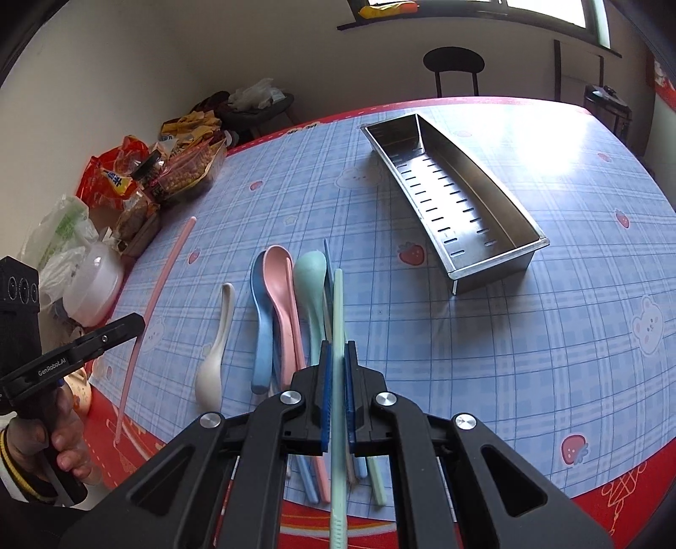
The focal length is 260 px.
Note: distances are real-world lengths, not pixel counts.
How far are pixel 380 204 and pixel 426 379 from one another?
0.20 meters

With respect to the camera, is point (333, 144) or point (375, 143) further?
point (333, 144)

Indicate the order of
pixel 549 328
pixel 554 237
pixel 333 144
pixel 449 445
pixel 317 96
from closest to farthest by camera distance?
pixel 449 445, pixel 549 328, pixel 554 237, pixel 333 144, pixel 317 96

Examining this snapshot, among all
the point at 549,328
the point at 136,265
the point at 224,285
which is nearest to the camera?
the point at 549,328

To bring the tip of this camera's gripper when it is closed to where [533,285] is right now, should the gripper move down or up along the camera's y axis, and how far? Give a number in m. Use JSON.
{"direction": "up", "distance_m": 0.032}

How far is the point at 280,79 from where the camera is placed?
3.100ft

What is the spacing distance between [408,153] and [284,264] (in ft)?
0.78

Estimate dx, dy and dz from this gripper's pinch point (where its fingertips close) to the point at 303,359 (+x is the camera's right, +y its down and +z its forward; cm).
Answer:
(-2.9, 2.8, 7.9)

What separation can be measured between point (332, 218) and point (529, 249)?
219 millimetres

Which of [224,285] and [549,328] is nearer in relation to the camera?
[549,328]

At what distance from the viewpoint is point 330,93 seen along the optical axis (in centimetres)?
100.2

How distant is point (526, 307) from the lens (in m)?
0.18

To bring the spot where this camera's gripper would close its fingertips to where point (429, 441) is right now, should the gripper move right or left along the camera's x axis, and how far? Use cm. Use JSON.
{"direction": "right", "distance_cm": 2.5}

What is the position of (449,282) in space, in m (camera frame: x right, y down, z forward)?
(0.099, 0.002, 0.213)

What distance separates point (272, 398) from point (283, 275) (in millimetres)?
191

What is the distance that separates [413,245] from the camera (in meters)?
0.25

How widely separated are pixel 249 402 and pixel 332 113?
128.4 cm

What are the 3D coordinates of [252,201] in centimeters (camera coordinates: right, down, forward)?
(-13.5, -12.8, 39.2)

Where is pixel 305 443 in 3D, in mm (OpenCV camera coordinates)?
(-9, 48, 66)

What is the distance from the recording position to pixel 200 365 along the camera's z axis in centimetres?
25.3

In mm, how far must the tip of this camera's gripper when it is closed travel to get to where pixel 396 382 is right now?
83

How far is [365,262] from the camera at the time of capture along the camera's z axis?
25.6cm

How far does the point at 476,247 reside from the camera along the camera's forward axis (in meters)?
0.22

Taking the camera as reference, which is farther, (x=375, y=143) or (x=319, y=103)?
(x=319, y=103)

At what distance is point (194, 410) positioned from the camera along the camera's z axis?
22.5 cm

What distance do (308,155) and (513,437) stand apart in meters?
0.47

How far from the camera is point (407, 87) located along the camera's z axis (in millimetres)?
929
